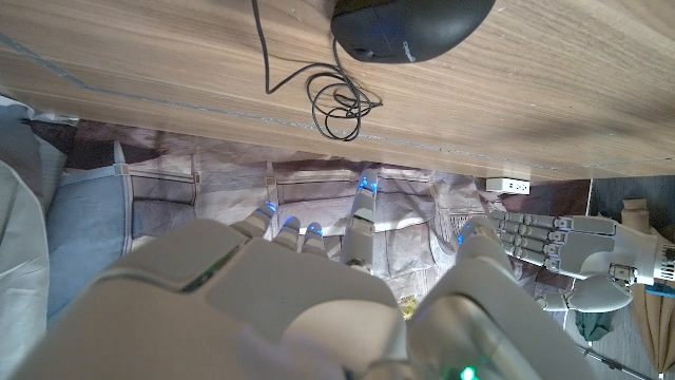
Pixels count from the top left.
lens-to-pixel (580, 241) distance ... 14 inches.
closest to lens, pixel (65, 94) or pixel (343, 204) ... Pixel (65, 94).
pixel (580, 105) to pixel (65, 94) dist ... 30 inches.
